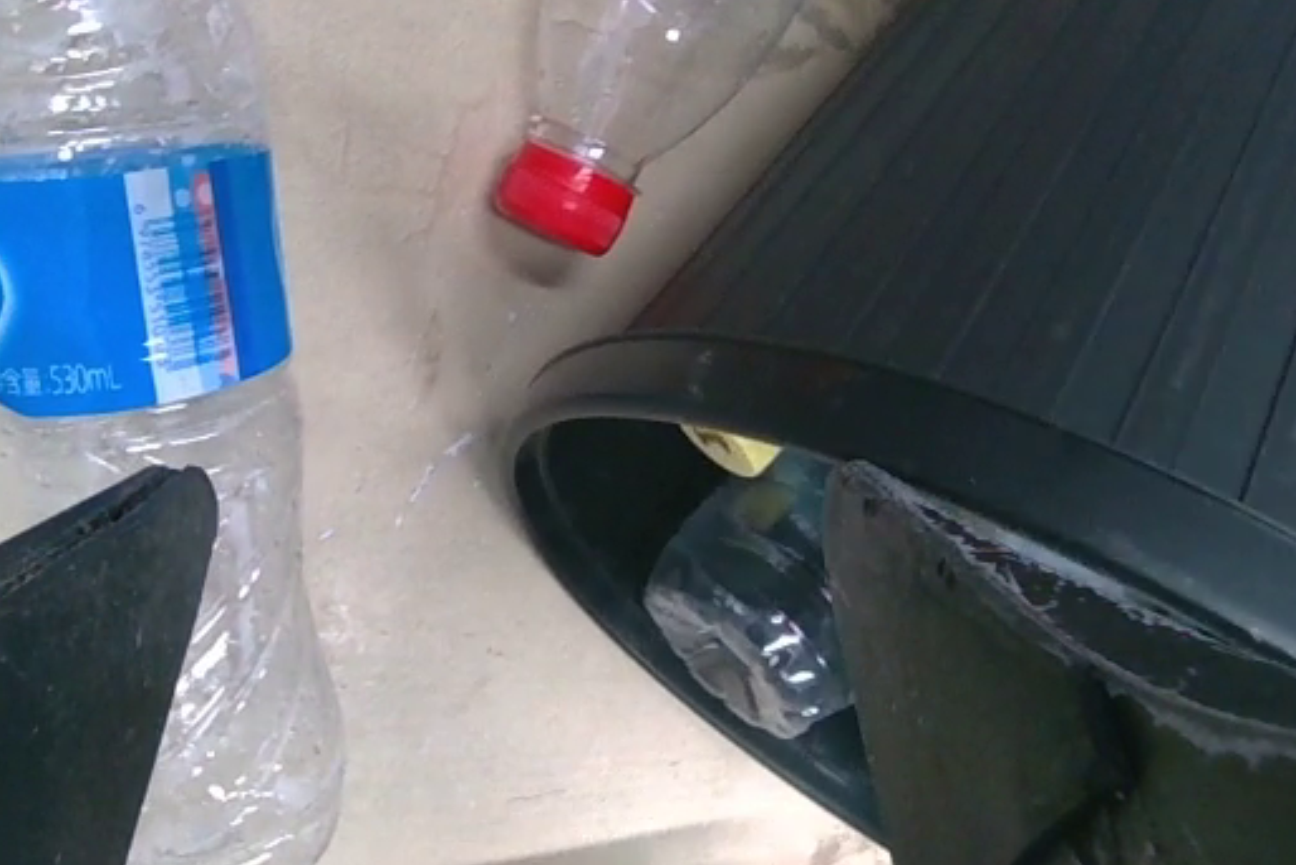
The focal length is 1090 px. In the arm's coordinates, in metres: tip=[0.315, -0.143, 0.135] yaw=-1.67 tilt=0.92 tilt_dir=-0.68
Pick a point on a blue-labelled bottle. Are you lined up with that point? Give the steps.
Blue-labelled bottle: pixel (81, 92)
Going straight down, the gripper lands at: (301, 395)
Offset right in the picture: about -0.039 m
Offset up in the picture: about 0.054 m
Picture right, in the arm's axes = (cos(yaw), sin(yaw)) = (cos(-1.67), sin(-1.67)) = (-0.099, -0.995)
Picture up, in the arm's axes = (-sin(yaw), cos(yaw)) = (0.995, -0.099)
Move = offset right * picture right + offset up * picture up = -0.039 * (-0.099, -0.995) + 0.054 * (0.995, -0.099) = (0.058, 0.033) m
New position = tip + move = (0.315, -0.143) + (0.058, 0.033) = (0.373, -0.110) m
Distance to move = sqrt(0.058^2 + 0.033^2) = 0.067 m
Lined up (within 0.02 m)? 0.067 >= 0.02, so no
